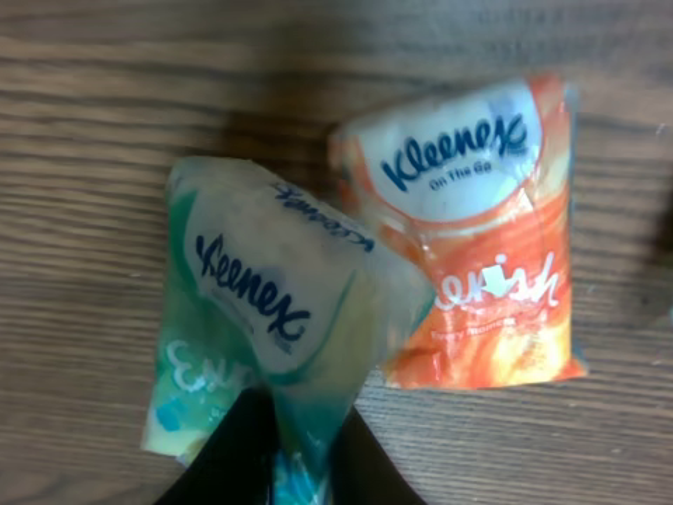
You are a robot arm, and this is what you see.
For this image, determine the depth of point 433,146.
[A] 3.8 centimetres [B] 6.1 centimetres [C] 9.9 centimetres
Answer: [C]
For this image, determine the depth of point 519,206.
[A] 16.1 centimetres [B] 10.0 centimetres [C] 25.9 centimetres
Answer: [B]
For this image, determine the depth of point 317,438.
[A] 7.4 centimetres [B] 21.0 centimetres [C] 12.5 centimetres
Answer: [A]
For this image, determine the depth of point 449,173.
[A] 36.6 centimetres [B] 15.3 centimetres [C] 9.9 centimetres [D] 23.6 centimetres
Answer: [C]
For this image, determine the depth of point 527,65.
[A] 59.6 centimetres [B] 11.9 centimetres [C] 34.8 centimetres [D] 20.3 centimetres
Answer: [B]
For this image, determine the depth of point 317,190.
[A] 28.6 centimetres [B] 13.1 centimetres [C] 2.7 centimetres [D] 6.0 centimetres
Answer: [B]
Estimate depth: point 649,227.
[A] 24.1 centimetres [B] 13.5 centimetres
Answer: [B]
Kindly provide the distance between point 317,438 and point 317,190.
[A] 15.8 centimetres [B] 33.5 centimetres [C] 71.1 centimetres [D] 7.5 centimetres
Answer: [D]
